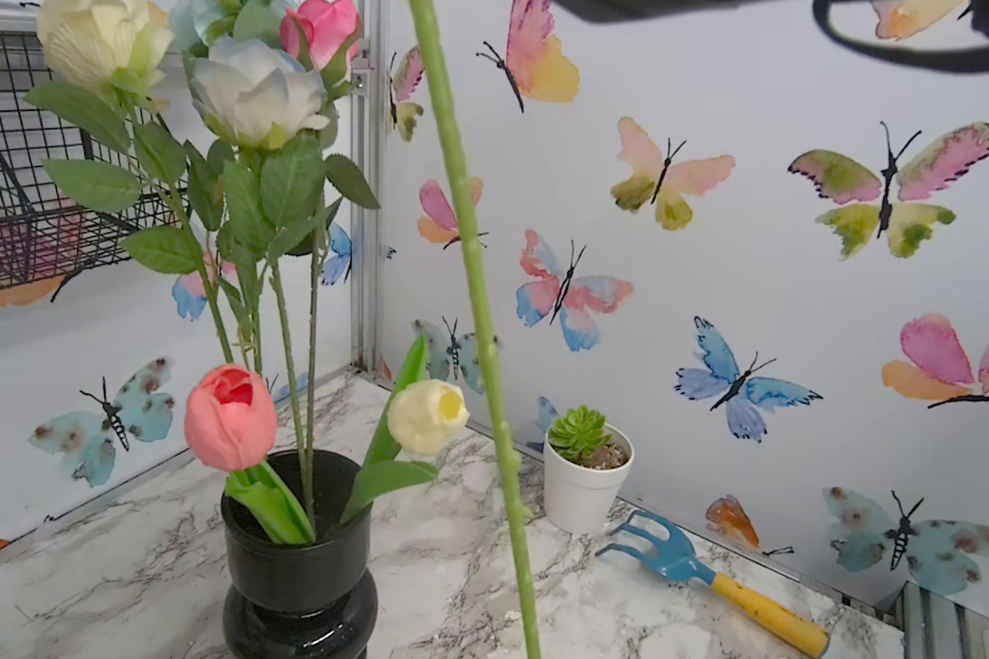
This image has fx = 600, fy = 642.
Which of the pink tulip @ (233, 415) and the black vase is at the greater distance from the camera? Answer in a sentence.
The black vase is the more distant one.

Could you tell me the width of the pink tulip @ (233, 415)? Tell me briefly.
3.3 centimeters wide.

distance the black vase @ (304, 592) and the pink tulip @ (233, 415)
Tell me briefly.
About 16.9 centimeters, straight-line.

